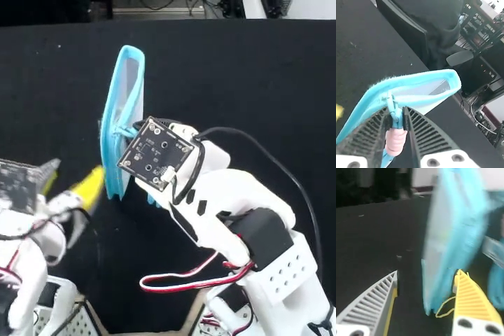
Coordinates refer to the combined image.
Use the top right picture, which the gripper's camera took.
how far apart the dark chair at [413, 31] and the spot at pixel [447, 25]
Tell me briefly. -> roughly 0.171 metres
Quick one: depth of the dark chair at [413, 31]? Tell me briefly. -> Somewhere near 0.628 metres.
Please compute the straight-line distance between the spot at pixel [432, 113] and the spot at pixel [416, 138]. Answer in a sentence. -> They're about 0.340 metres apart.
What's the depth to the spot at pixel [407, 71]? Tell me briefly. -> Roughly 0.467 metres from the viewpoint.
The spot at pixel [424, 54] or the spot at pixel [503, 98]: which one is farther away from the camera? Tell me briefly. -> Farther: the spot at pixel [503, 98]
Please tell me the depth of the spot at pixel [416, 138] as seen from the camera. Answer in a sentence. -> That's 0.095 metres.
